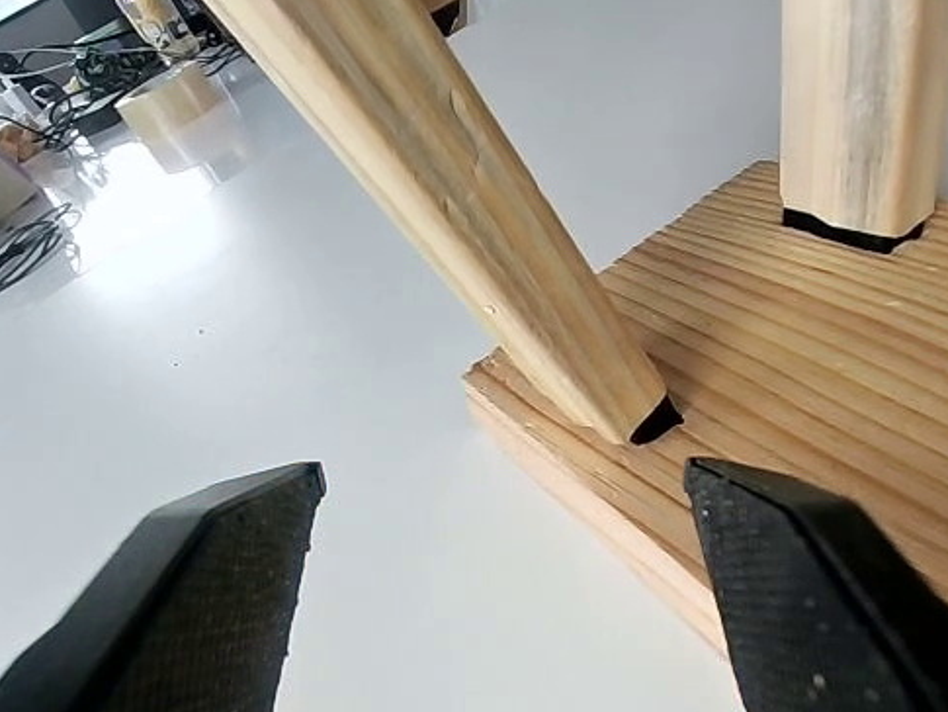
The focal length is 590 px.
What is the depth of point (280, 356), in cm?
29.4
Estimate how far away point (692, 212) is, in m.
0.21
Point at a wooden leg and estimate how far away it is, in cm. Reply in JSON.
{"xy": [319, 2], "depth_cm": 8.4}
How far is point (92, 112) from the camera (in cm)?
94.0
